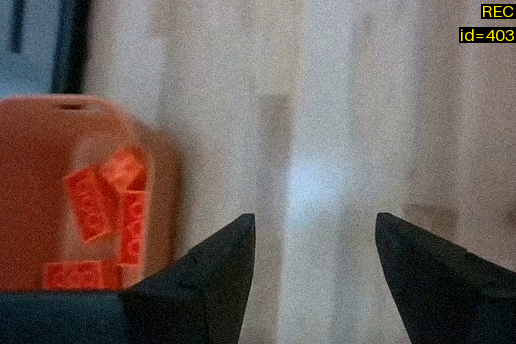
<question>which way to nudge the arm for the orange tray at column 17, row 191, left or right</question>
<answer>left</answer>
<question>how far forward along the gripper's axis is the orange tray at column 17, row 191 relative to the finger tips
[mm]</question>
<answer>150</answer>
